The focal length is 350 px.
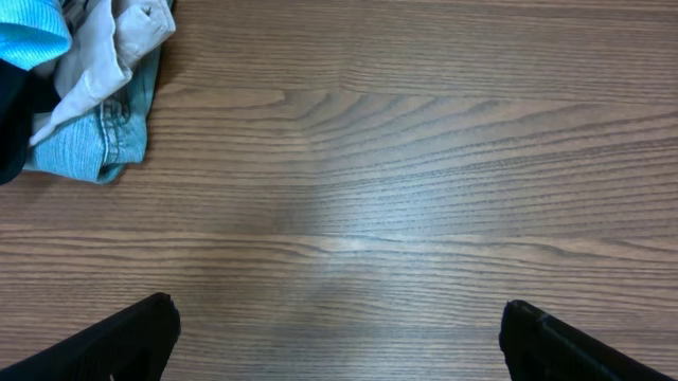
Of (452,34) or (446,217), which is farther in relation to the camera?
(452,34)

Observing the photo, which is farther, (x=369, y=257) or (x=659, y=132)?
(x=659, y=132)

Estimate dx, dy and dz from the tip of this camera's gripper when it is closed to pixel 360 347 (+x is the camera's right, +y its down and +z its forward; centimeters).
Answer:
(1.7, 8.9, 17.4)

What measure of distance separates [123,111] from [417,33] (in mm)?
250

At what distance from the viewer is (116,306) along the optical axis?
0.27 m

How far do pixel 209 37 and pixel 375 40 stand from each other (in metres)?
0.15

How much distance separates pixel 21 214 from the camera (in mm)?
272

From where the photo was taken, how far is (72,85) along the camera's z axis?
22.1 centimetres

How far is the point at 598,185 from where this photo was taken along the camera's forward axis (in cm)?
29.4

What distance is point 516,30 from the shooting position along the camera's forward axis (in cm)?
31.1

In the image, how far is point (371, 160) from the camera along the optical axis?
289 millimetres

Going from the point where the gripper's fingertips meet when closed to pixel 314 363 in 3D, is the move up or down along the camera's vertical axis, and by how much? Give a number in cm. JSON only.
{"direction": "down", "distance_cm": 10.0}

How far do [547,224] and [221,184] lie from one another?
10.76 inches

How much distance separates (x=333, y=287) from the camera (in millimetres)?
274

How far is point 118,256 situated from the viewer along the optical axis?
271mm

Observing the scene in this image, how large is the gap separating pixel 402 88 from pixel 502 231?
0.486ft

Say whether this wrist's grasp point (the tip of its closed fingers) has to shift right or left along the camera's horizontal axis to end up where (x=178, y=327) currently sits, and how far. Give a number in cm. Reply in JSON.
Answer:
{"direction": "left", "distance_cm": 4.6}

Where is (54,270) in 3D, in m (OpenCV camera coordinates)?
(-0.224, 0.062, 0.267)

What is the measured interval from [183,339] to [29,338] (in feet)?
0.38

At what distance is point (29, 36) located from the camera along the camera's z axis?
0.586ft

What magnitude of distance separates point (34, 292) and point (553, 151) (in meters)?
0.44

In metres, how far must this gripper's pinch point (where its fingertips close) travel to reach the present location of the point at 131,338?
0.05

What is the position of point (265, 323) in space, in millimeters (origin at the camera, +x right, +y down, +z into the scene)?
(-58, 103, 268)

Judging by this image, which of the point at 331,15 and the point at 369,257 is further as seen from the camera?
the point at 331,15

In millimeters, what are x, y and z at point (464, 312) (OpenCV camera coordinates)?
(100, 98, 276)
